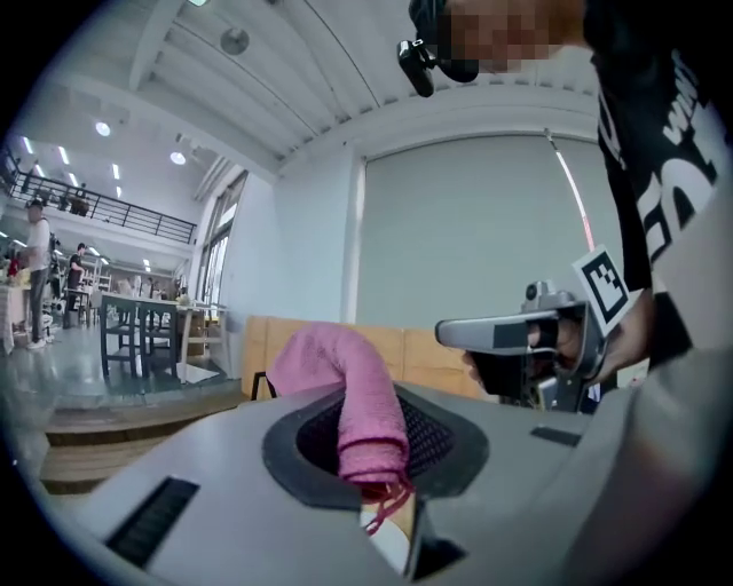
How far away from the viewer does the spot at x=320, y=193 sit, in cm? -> about 146.7 centimetres
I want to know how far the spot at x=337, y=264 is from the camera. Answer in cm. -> about 125.4 centimetres
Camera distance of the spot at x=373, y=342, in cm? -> about 98.5 centimetres
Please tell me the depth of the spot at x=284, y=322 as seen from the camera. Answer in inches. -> about 53.9 inches
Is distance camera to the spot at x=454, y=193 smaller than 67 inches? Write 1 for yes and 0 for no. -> 1
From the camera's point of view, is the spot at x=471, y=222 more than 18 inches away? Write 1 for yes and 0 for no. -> 1
